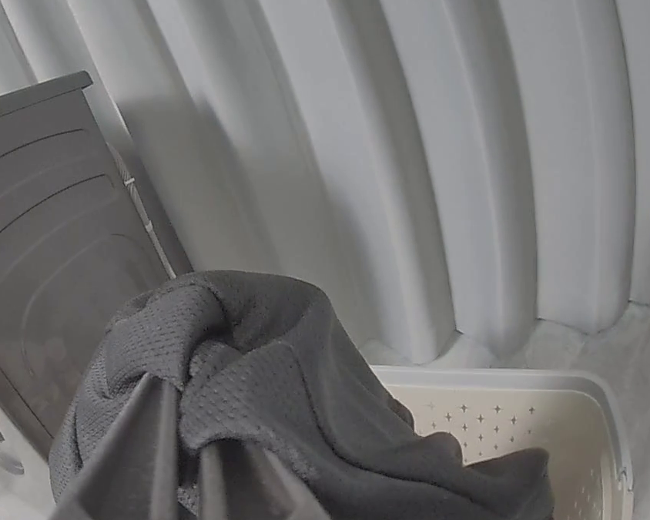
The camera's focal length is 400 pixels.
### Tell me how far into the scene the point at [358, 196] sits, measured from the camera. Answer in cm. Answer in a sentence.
The depth of the point at [358, 196] is 78.6 cm.

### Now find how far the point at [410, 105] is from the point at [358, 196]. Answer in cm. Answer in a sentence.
The real-world distance between the point at [358, 196] and the point at [410, 105] is approximately 19.5 cm.

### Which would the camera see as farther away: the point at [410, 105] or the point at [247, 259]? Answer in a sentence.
Of the two, the point at [410, 105] and the point at [247, 259], the farther is the point at [247, 259].

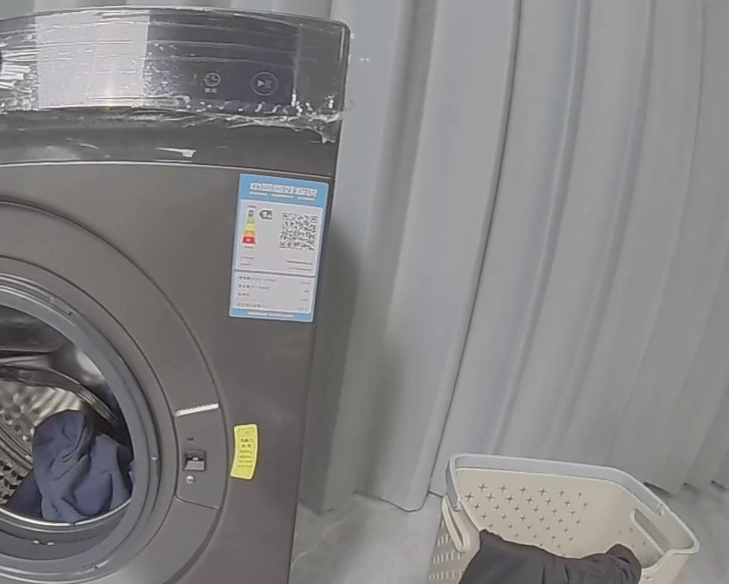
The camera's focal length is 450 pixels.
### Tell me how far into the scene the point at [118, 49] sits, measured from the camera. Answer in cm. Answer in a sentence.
The depth of the point at [118, 49] is 29.9 cm.

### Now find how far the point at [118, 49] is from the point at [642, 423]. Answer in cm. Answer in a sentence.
The real-world distance between the point at [642, 423] and the point at [118, 49] is approximately 153.0 cm.

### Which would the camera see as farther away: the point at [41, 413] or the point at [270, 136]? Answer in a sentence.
Of the two, the point at [41, 413] and the point at [270, 136], the farther is the point at [41, 413].

